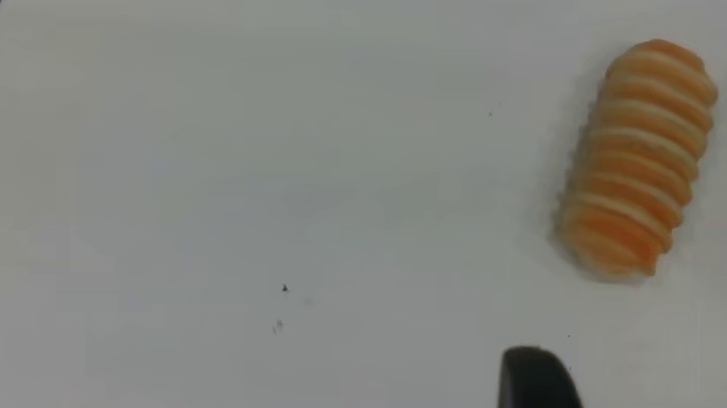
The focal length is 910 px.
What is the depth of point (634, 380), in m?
0.47
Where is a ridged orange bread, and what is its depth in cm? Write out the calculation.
Location: (643, 147)
Edges: (584, 139), (693, 179)
Size in pixels = √((693 − 584)² + (179 − 139)²) = 116 px
Physical size ≈ 6.0 cm
Distance = focal length × physical size ÷ size in pixels = 910 × 6.0 ÷ 116 = 47.1 cm
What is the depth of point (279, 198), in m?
0.52
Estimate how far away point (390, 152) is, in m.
0.54
